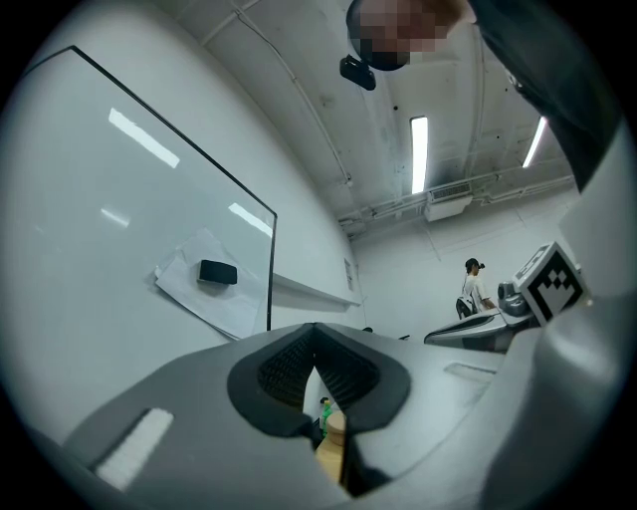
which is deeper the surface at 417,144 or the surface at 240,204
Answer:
the surface at 417,144
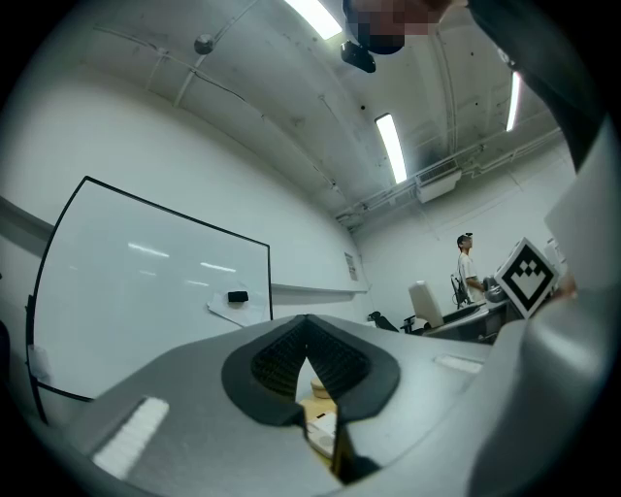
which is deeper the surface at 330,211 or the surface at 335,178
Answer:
the surface at 330,211
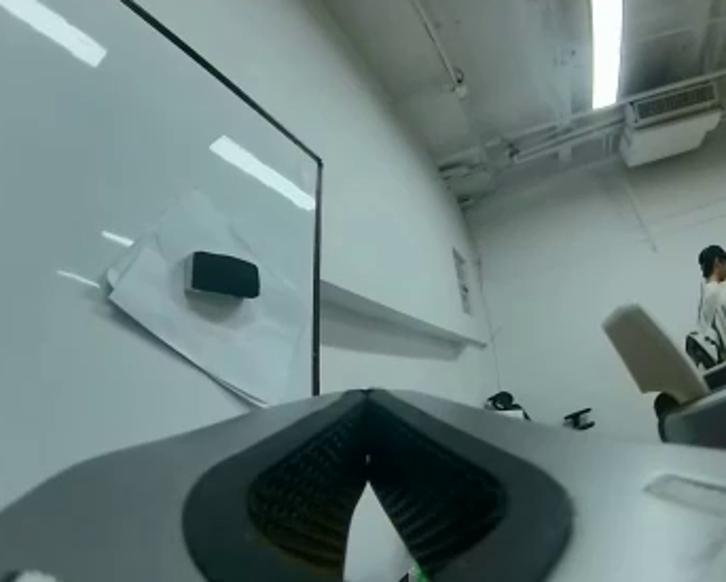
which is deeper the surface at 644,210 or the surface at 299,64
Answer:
the surface at 644,210
